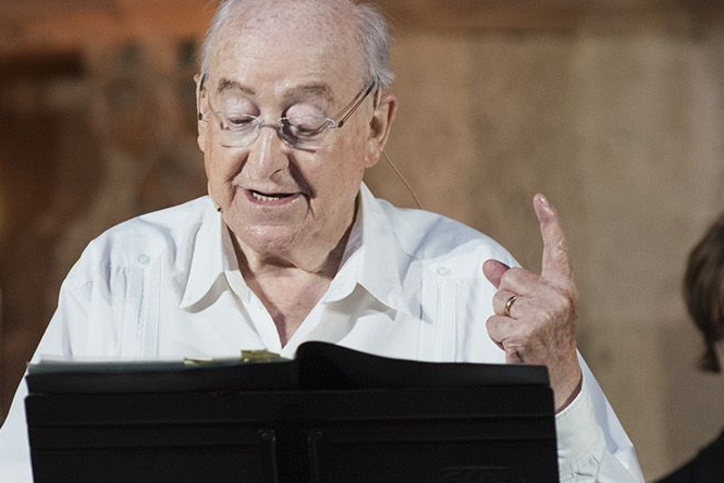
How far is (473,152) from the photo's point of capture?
12.2 m

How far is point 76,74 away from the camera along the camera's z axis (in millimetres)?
13099

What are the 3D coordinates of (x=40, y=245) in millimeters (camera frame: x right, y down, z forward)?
(-773, 9, 13141)

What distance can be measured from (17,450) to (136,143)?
5226mm

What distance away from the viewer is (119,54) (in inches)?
499

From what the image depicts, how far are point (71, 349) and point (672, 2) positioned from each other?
4.95m

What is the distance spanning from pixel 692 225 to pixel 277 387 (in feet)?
20.6

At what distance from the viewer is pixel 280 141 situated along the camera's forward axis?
24.2 feet

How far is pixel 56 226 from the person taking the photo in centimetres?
1307

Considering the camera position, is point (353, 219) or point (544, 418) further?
point (353, 219)

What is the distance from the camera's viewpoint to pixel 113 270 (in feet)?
25.3

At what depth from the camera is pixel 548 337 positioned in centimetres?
665

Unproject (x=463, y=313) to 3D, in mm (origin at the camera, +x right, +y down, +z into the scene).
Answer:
(141, 101, 7615)

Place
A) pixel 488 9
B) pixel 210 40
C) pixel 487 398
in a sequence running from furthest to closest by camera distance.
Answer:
pixel 488 9 → pixel 210 40 → pixel 487 398

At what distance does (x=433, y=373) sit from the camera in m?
6.32

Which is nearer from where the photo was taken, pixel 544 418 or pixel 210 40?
pixel 544 418

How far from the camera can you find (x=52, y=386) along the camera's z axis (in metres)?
6.31

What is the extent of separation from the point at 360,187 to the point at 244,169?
412 millimetres

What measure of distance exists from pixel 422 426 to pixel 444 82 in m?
5.92

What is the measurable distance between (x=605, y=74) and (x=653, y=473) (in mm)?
944

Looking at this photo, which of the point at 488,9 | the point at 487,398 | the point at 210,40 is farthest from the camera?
the point at 488,9

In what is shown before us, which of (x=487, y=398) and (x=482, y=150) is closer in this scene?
(x=487, y=398)

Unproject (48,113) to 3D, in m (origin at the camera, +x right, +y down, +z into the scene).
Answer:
(-0.76, -0.31, 13.18)
